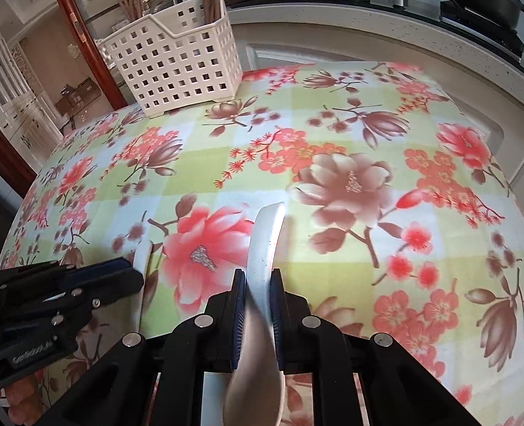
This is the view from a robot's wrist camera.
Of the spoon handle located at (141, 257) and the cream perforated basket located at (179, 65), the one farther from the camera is the cream perforated basket.
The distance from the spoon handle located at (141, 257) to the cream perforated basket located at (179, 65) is 22.1 centimetres.
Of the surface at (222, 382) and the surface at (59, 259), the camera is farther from the surface at (59, 259).
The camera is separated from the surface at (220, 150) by 21.5 centimetres.
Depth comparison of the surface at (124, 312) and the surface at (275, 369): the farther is the surface at (124, 312).
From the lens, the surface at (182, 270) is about 15.1 centimetres away.
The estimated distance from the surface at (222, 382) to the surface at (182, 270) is 8.1 centimetres.
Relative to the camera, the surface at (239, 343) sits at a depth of 7.5 centimetres.
